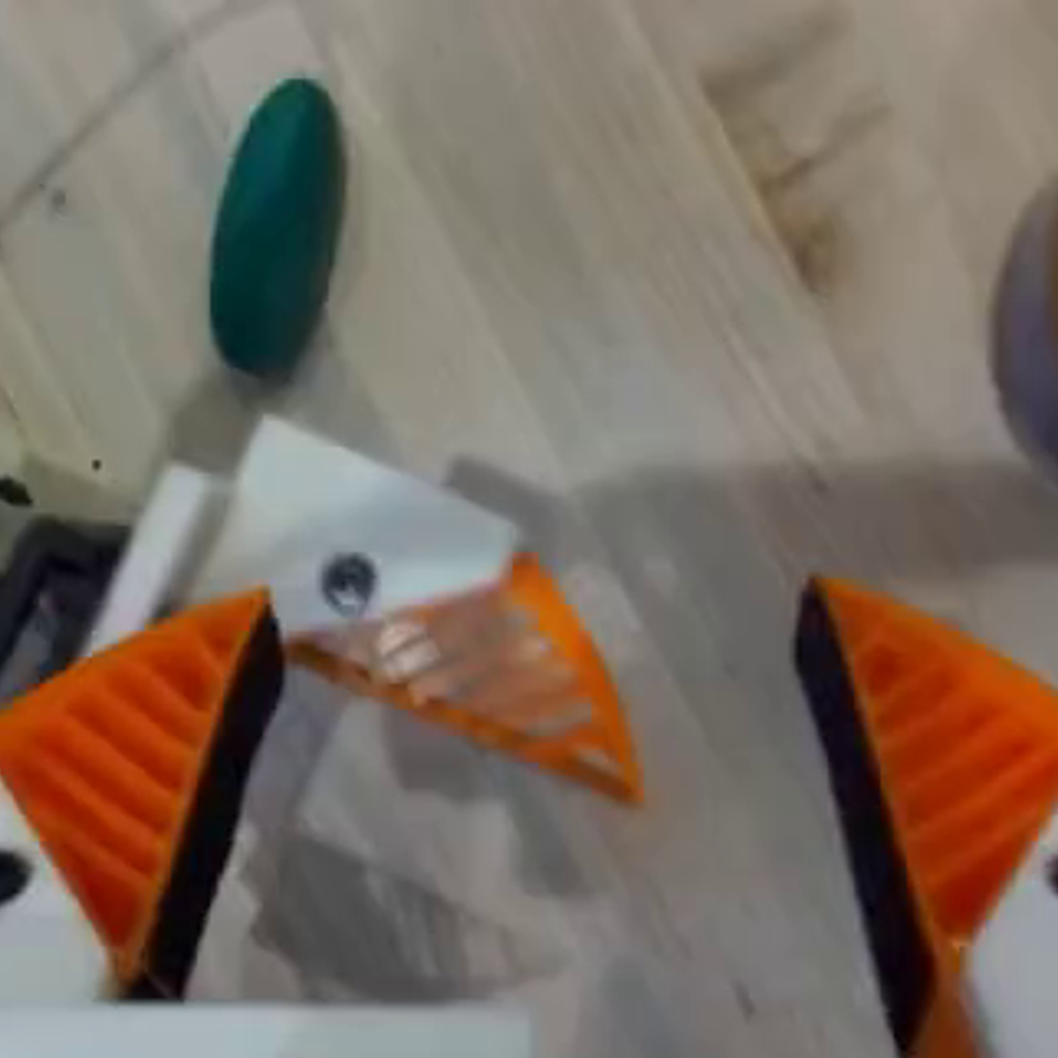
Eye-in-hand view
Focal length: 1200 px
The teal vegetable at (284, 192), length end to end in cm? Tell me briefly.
Roughly 9.1 cm at its longest.
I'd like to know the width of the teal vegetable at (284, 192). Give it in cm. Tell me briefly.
Looks like 3.7 cm.
